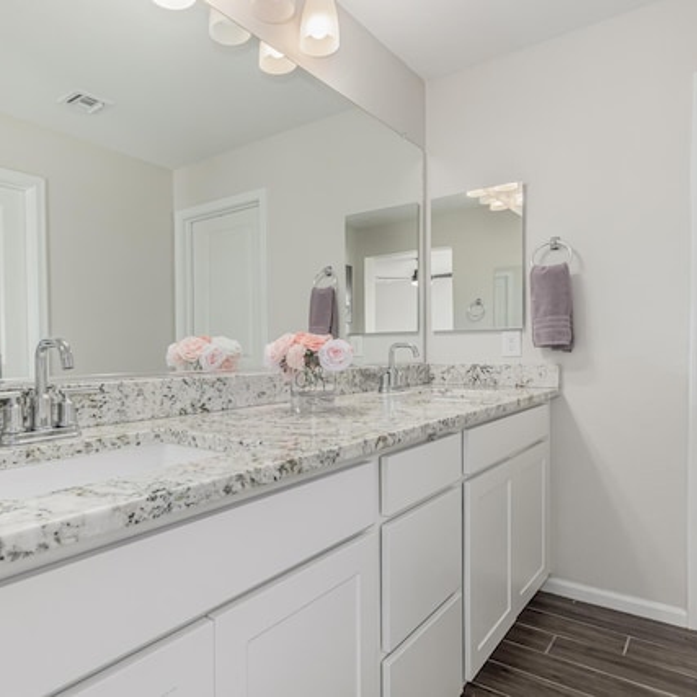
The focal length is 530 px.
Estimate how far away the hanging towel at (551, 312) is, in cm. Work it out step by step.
Edges: (550, 264), (553, 349)
True size ≈ 33.7 cm
Size in the image = √((553 - 550)² + (349 - 264)²) = 85 px
Distance = focal length × true size / size in the image = 530 × 33.7 / 85 = 210.1 cm
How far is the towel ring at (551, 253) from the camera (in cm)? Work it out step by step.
Edges: (530, 261), (578, 262)
True size ≈ 19.4 cm
Size in the image = √((578 - 530)² + (262 - 261)²) = 48 px
Distance = focal length × true size / size in the image = 530 × 19.4 / 48 = 214.2 cm
